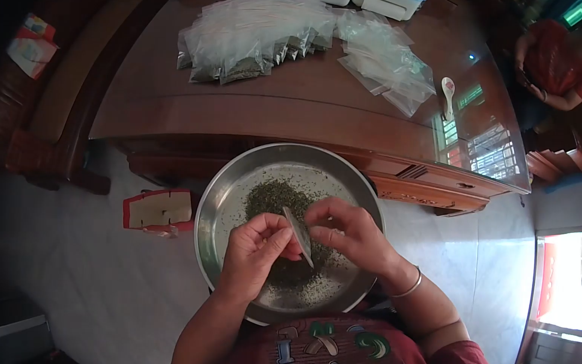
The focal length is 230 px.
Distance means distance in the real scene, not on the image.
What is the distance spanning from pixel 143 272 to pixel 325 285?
2.734 ft

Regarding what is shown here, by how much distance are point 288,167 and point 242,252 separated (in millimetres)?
263

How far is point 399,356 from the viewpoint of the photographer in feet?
0.558

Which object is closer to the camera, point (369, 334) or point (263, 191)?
point (369, 334)

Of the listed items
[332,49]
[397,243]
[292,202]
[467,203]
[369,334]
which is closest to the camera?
[369,334]

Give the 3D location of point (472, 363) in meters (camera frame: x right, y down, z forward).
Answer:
(0.200, 0.198, 0.134)

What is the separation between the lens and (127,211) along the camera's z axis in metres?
0.624

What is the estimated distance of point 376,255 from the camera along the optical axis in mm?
243

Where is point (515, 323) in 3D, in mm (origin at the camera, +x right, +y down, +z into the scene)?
(1600, 961, 795)

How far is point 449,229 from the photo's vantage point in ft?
3.029

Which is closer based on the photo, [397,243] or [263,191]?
[263,191]

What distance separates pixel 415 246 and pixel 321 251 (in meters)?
0.736

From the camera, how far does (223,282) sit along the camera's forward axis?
232 mm

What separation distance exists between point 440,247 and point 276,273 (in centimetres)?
92.0

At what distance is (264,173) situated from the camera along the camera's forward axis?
462 millimetres

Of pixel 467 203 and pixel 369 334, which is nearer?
pixel 369 334

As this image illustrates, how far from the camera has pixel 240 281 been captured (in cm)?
22.5

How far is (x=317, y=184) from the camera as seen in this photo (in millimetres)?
457

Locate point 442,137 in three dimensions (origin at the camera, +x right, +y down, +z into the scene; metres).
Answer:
(2.324, -0.784, 3.021)

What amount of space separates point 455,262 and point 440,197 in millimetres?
527

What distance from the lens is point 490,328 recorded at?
0.786 m

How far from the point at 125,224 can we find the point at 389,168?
33.51 inches

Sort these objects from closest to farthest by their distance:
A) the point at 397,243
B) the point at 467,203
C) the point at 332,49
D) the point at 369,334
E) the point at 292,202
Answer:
the point at 369,334
the point at 292,202
the point at 332,49
the point at 467,203
the point at 397,243
